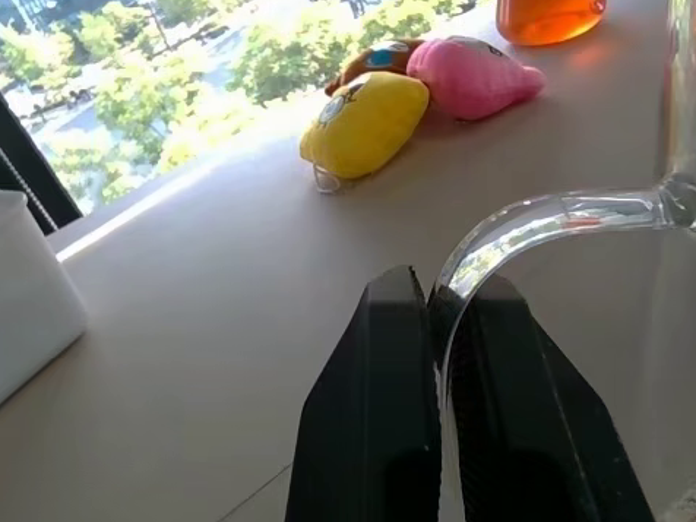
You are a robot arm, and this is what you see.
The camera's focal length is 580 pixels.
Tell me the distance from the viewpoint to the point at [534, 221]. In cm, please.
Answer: Around 9 cm
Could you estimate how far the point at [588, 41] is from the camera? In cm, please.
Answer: Around 48 cm
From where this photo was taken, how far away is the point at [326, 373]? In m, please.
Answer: Around 0.07 m
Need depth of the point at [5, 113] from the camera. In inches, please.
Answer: Around 25 in
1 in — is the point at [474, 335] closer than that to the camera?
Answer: No
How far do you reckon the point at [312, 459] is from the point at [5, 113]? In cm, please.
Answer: Around 72 cm
